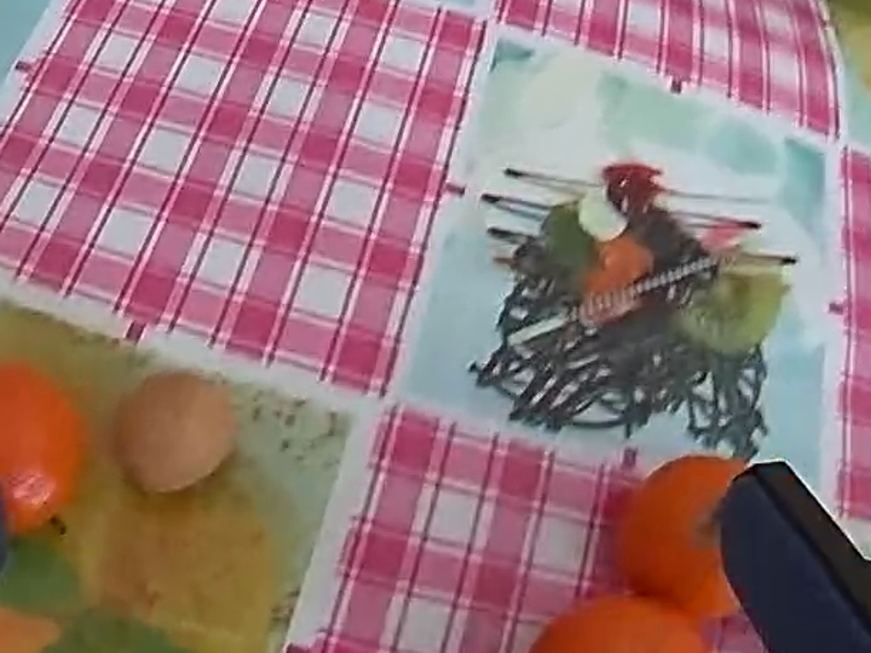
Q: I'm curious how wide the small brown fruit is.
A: 0.026m
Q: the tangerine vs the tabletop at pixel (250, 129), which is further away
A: the tabletop
